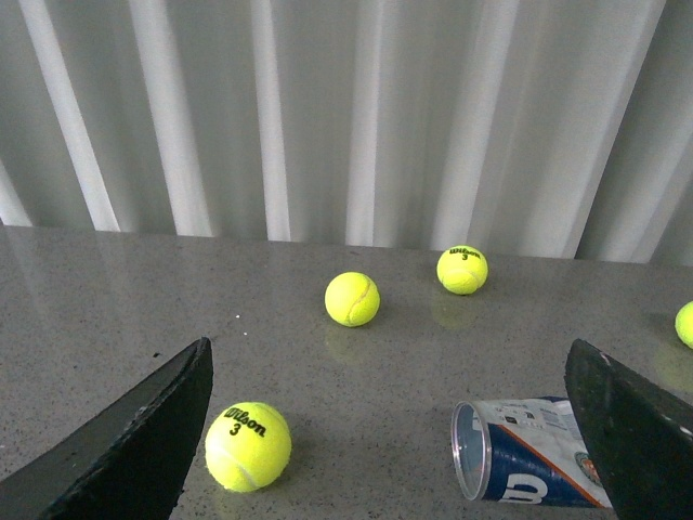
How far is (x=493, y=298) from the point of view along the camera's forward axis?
61.3 centimetres

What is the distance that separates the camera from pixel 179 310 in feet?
1.800

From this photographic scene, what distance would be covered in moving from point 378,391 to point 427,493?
0.377 feet

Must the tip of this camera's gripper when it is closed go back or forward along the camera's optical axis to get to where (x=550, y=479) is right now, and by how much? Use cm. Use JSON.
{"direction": "forward", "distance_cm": 20.0}

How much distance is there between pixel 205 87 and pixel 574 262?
64.1cm

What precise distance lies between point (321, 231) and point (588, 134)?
42.5 cm

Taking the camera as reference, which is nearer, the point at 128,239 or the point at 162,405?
the point at 162,405

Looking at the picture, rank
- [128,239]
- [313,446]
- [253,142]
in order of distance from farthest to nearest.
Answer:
[128,239], [253,142], [313,446]

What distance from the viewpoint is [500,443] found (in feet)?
1.011

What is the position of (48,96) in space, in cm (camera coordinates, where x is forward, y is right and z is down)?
(62.2, -43.3, -24.7)

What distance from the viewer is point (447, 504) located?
34.7 centimetres

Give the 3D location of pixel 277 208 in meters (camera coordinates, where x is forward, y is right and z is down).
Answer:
(0.687, -0.109, -0.092)

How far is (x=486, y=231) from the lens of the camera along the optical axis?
71.2cm

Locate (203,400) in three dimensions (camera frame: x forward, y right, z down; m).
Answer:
(0.094, -0.031, 0.029)

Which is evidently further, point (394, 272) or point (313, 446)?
point (394, 272)

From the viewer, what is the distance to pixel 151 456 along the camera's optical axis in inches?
2.90

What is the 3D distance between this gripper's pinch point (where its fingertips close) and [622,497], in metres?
0.054

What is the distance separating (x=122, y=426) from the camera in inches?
2.75

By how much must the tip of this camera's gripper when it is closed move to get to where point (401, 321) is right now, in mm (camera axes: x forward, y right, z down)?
(452, 61, 48)

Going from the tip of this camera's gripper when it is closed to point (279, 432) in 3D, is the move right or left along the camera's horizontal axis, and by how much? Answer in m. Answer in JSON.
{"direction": "left", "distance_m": 0.061}

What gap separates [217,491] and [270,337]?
194mm

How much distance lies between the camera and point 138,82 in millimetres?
609

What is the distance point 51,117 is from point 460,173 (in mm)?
621

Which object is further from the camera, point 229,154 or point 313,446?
point 229,154

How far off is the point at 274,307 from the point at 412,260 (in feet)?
0.805

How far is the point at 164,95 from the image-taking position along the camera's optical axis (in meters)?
0.597

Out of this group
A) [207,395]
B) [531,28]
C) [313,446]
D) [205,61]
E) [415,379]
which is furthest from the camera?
[205,61]
